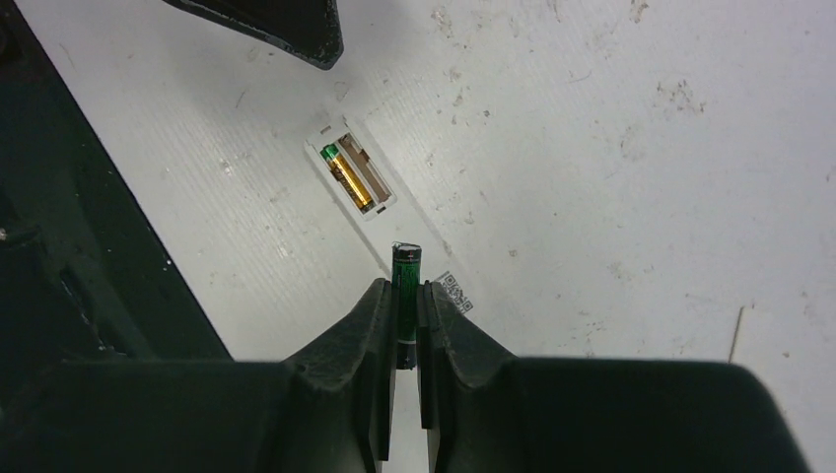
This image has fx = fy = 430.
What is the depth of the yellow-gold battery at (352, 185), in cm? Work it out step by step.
Actual size ≈ 4.4 cm
Edges: (325, 148), (369, 209)
Size in pixels = sqrt((369 - 325)^2 + (209 - 148)^2) = 75 px
Depth = focal length * actual size / size in pixels = 430 * 4.4 / 75 = 25.2 cm
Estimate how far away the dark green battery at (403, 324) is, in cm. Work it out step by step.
Actual size ≈ 4.4 cm
Edges: (402, 369), (407, 244)
Size in pixels = sqrt((407 - 402)^2 + (369 - 244)^2) = 125 px
Depth = focal length * actual size / size in pixels = 430 * 4.4 / 125 = 15.1 cm
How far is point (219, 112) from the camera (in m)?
0.267
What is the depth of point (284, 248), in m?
0.275
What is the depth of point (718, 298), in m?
0.303
